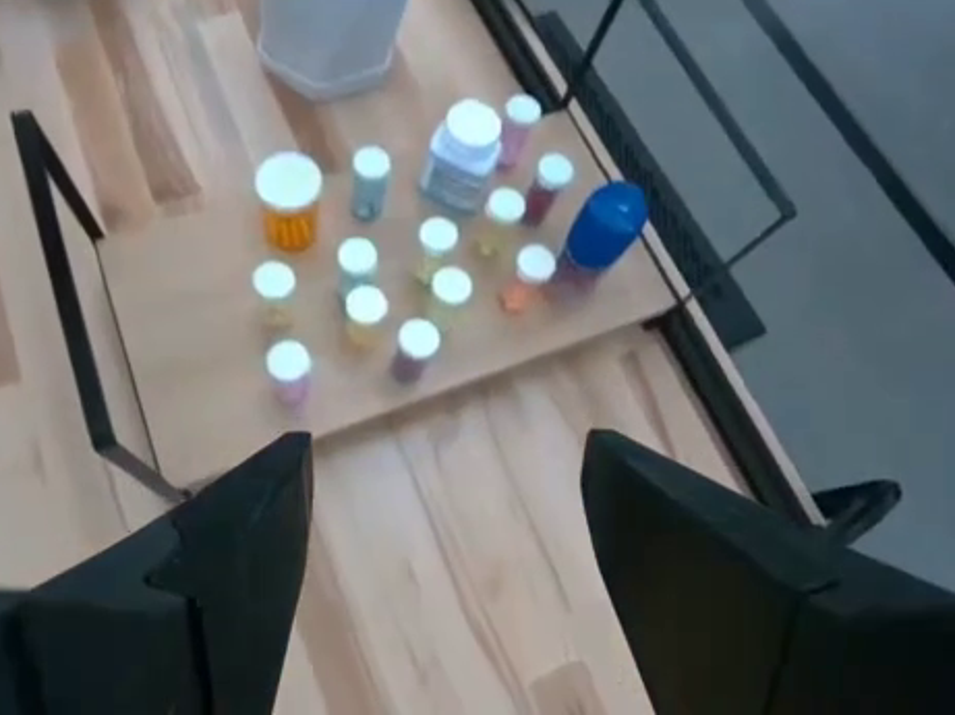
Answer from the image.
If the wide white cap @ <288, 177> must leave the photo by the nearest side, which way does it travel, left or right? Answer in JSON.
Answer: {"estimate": "left"}
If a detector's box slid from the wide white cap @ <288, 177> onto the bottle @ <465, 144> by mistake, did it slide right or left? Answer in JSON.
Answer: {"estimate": "right"}
